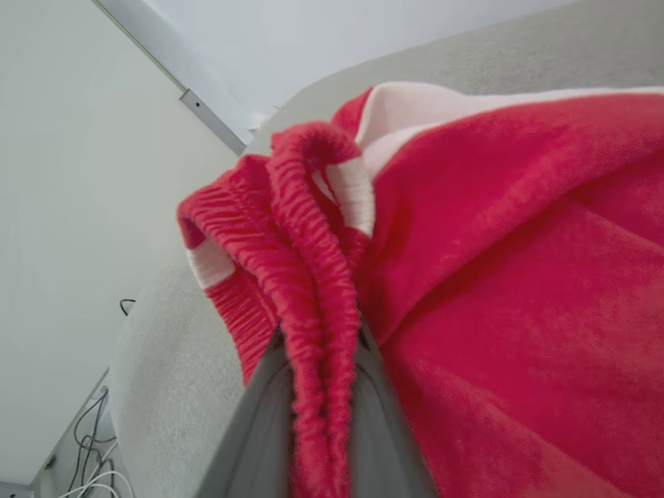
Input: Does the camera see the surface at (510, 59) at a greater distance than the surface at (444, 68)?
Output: no
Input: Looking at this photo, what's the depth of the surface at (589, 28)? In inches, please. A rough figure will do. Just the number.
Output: 8
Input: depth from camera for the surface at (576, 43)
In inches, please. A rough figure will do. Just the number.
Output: 8
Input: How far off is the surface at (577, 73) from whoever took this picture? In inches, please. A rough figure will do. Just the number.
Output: 7
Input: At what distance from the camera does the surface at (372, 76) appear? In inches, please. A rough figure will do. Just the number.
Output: 13
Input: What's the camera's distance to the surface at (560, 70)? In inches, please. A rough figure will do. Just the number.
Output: 7
